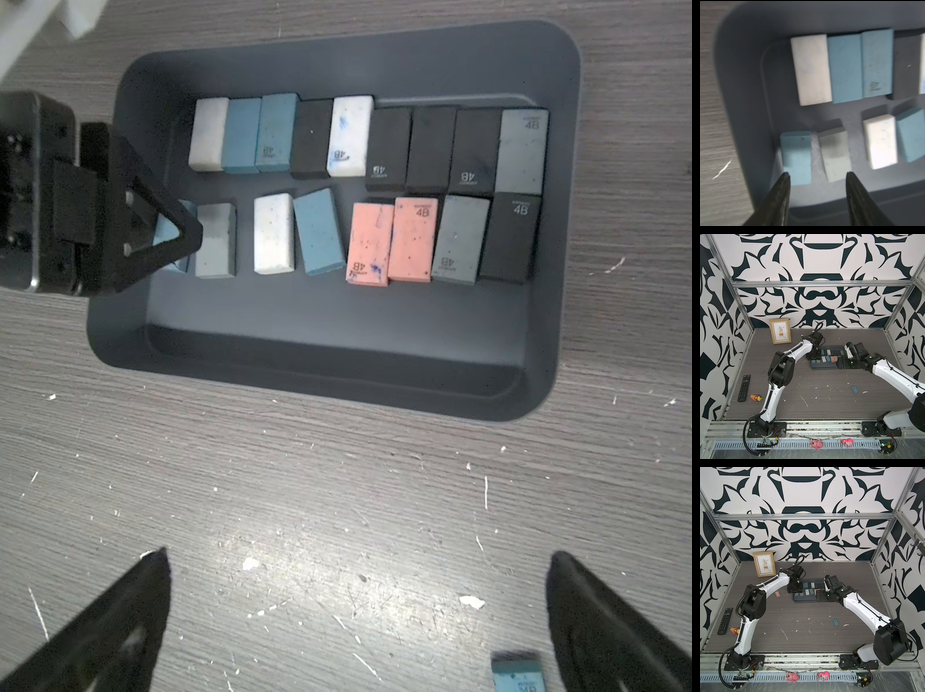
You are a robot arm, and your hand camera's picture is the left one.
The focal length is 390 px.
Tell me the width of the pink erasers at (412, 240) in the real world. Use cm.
2.4 cm
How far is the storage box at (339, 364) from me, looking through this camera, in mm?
243 mm
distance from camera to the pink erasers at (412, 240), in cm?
22.6 cm
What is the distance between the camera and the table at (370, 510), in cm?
23.4 cm
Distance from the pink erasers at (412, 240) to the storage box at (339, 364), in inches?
3.3 in
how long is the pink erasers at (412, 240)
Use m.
0.046 m
